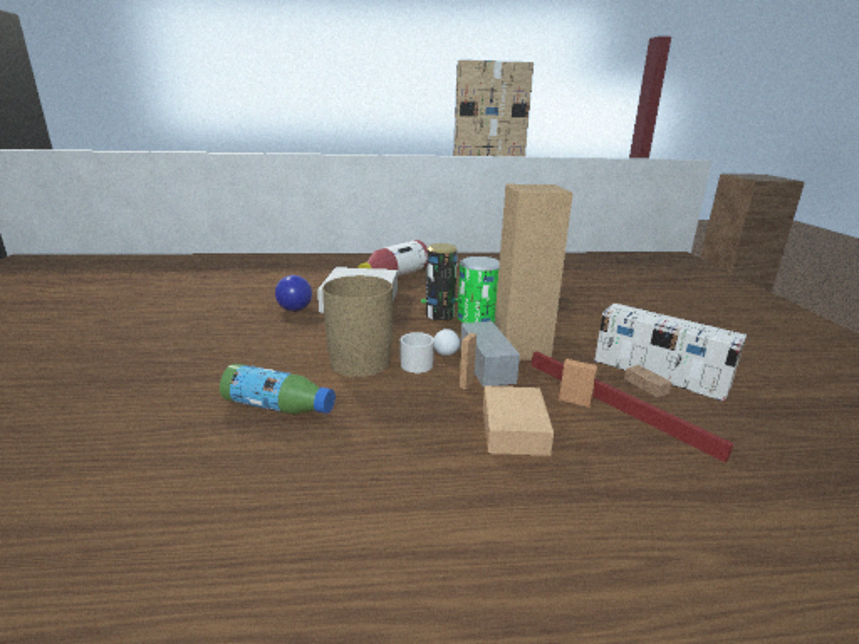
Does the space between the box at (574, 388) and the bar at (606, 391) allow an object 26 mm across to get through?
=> no
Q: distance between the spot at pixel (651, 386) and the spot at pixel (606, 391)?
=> roughly 74 mm
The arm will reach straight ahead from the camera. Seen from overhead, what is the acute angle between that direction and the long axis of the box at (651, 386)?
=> roughly 30 degrees
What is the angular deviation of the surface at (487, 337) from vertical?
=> roughly 90 degrees
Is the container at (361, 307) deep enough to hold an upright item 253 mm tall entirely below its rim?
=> no
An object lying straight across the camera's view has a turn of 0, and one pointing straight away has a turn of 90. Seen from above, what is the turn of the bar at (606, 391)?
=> roughly 51 degrees
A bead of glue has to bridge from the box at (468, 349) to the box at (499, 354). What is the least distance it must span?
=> roughly 8 mm
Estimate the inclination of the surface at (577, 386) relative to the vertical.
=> roughly 0 degrees
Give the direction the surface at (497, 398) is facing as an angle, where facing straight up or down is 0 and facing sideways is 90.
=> roughly 0 degrees
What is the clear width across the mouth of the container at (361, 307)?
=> roughly 95 mm
